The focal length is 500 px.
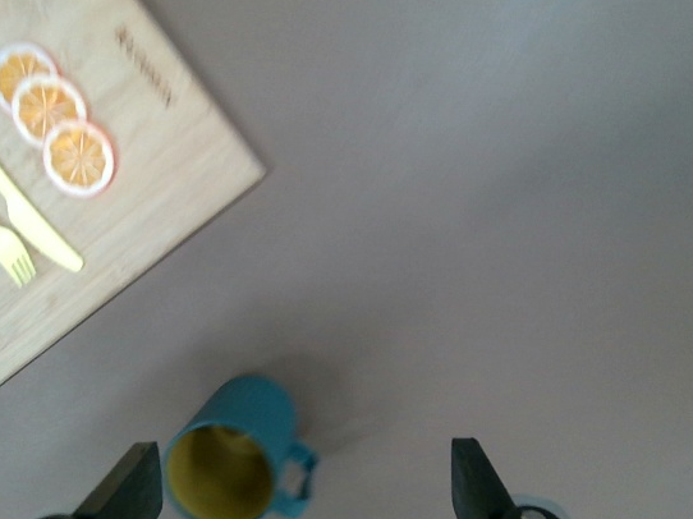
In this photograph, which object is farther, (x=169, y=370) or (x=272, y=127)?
(x=169, y=370)

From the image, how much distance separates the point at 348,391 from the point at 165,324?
16.6cm

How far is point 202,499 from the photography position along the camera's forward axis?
1.173 feet

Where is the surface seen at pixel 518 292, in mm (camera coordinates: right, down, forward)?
(137, 26, 395)

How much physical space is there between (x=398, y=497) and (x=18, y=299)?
1.193 feet

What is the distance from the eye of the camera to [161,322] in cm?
41.7

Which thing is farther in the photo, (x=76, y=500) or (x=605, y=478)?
(x=76, y=500)

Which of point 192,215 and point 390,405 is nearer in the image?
point 192,215

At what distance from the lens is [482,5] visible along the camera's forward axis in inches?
14.58

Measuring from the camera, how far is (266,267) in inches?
16.03

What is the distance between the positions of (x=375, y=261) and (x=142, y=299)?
199 mm

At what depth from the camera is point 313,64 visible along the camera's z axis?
384 mm

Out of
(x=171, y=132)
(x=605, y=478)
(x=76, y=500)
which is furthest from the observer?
(x=76, y=500)

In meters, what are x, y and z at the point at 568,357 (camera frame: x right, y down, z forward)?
(0.178, 0.079, 0.397)

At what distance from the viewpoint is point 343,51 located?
381 mm

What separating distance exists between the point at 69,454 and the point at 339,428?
0.815 feet

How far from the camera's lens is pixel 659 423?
1.310 feet

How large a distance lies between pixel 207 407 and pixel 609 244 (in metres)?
0.331

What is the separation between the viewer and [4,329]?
41.1 centimetres

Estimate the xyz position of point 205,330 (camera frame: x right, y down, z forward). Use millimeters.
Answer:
(-120, 60, 417)

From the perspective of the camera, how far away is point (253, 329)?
415 millimetres

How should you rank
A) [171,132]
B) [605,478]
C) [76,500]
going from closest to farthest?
[171,132], [605,478], [76,500]

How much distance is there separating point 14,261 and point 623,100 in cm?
49.3
